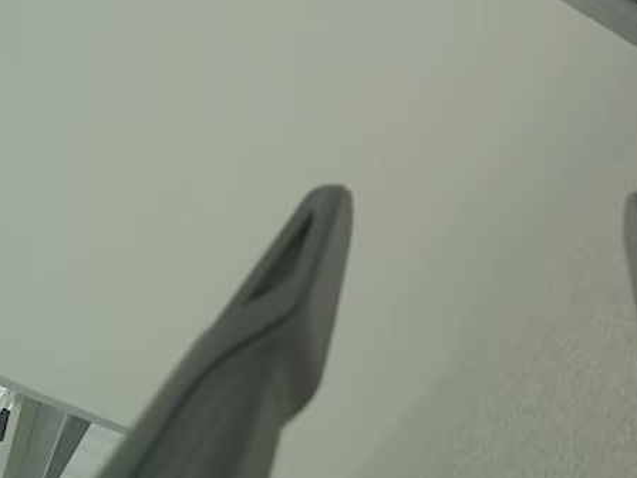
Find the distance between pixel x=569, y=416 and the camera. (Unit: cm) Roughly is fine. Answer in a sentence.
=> Looking through the camera, pixel x=569, y=416 is about 32 cm away.
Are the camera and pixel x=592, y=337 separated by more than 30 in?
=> No
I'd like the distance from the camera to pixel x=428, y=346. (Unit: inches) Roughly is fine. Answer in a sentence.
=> The distance from the camera to pixel x=428, y=346 is 38 in.
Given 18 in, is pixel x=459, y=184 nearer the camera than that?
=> No
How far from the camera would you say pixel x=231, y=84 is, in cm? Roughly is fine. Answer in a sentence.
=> Pixel x=231, y=84 lies at roughly 78 cm from the camera.
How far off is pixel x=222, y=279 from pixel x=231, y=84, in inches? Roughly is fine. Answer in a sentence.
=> The segment joining pixel x=231, y=84 and pixel x=222, y=279 has a length of 12 in.
